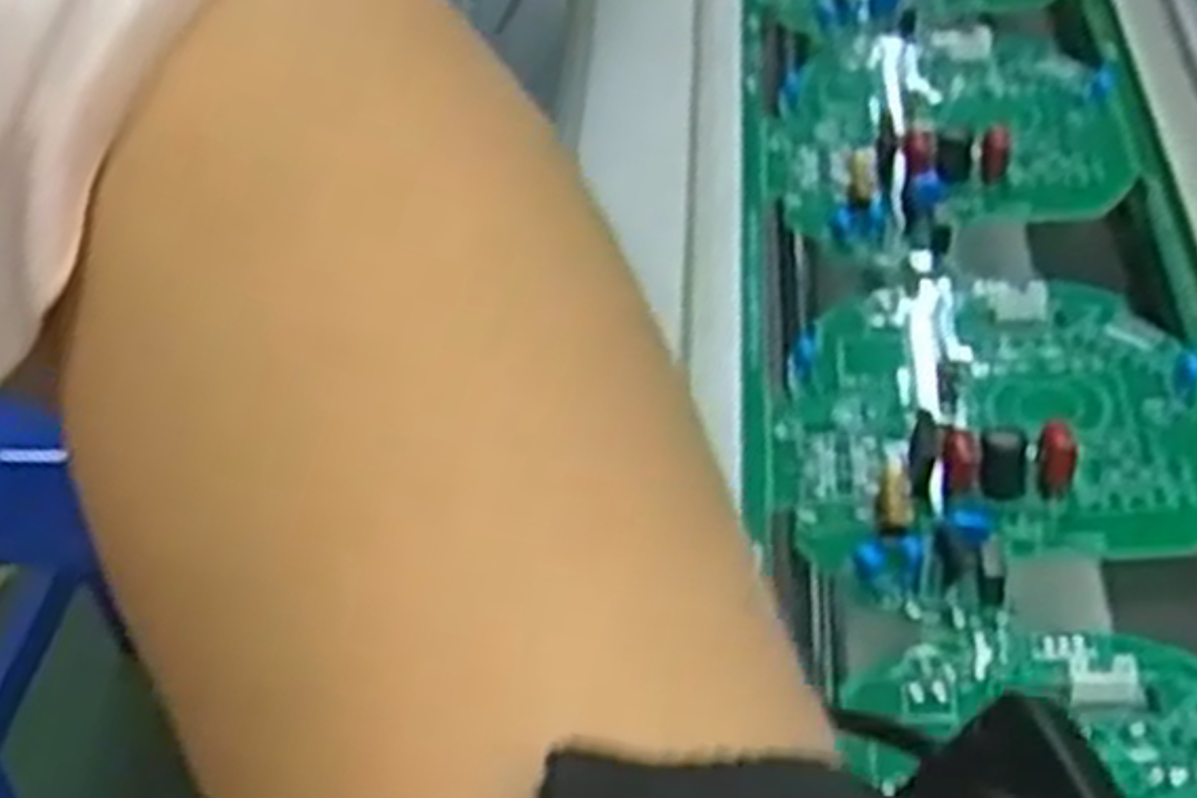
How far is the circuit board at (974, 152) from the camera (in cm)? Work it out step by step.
Endpoints: (768, 173), (1122, 95)
Real size ~ 9.0 cm
Size in the image = sqrt((1122 - 768)**2 + (173 - 95)**2) = 362 px
Focal length ~ 1650 px
Distance = focal length * real size / size in the image = 1650 * 9.0 / 362 = 41.0 cm
